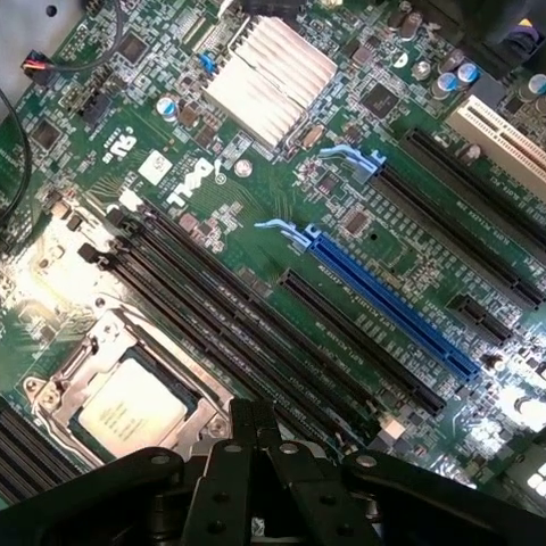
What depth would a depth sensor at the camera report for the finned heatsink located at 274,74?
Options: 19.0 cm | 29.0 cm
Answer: 19.0 cm
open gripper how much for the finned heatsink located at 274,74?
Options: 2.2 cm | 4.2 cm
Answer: 4.2 cm
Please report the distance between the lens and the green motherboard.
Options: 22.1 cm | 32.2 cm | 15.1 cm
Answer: 22.1 cm
